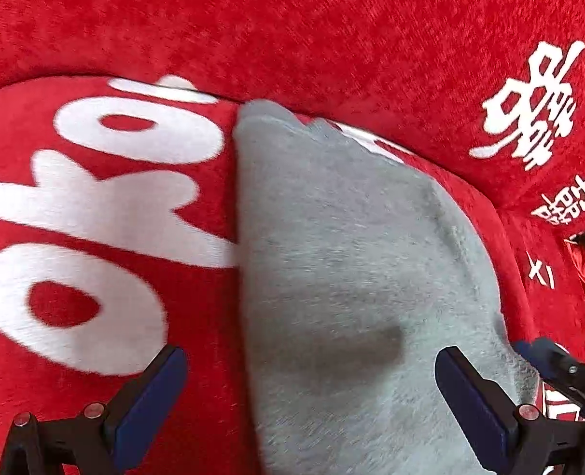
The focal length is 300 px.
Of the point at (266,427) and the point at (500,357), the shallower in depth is the point at (266,427).
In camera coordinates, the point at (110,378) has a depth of eleven centimetres.
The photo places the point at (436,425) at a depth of ten centimetres.
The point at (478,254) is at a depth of twenty centimetres.
